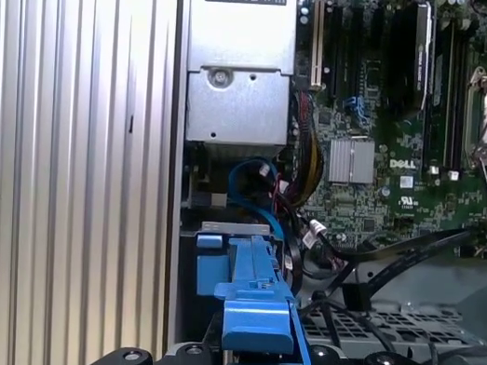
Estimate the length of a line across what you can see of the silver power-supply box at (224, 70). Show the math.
True size ≈ 6.4 cm
Edges: (188, 69), (293, 72)
Size in the image = √((293 - 188)² + (72 - 69)²) = 105 px
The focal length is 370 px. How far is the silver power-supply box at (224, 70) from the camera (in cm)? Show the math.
Depth = focal length · true size / size in the image = 370 · 6.4 / 105 = 22.6 cm
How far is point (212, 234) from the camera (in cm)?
23.8
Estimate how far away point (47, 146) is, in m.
0.39
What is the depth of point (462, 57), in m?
0.36
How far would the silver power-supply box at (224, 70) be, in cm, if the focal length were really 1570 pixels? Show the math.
Depth = focal length · true size / size in the image = 1570 · 6.4 / 105 = 95.7 cm
